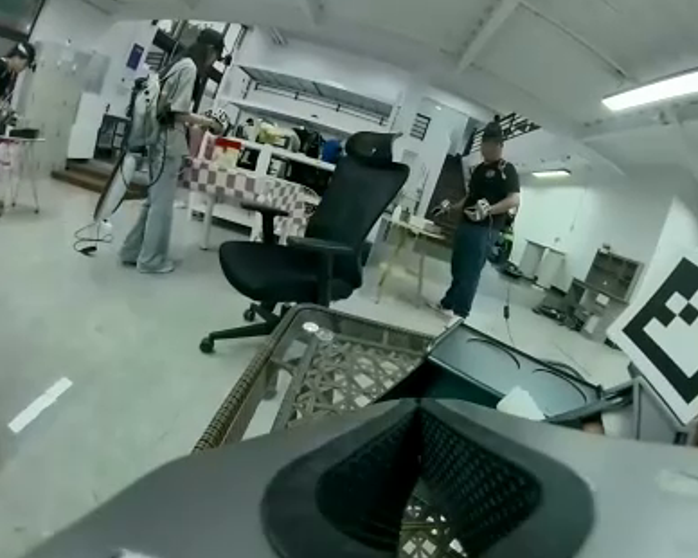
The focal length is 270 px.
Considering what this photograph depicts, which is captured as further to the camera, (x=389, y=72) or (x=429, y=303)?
(x=389, y=72)

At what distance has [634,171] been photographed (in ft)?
8.360

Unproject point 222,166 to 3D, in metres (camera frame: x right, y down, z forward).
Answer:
(-0.837, -0.703, 1.676)

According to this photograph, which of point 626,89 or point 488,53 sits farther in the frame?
point 488,53

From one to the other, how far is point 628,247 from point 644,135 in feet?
5.410

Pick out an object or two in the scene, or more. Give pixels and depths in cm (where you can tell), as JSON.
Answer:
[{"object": "office chair", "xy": [312, 238]}, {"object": "box", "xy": [483, 364], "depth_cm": 30.4}]

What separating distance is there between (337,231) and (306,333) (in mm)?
881

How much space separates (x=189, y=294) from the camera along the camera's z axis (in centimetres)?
170.3

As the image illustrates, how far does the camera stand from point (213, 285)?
6.183 ft

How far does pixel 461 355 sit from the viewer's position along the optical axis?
31.6cm

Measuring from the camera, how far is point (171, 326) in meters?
1.363

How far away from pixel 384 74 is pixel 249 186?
5.777m

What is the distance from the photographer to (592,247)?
128.39 inches

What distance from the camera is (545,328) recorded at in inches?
113.04

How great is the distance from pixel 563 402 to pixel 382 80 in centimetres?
709.3

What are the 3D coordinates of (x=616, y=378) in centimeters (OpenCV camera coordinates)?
(268.2, 110.8, 184.7)

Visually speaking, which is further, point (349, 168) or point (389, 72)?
point (389, 72)

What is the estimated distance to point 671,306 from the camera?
0.230ft
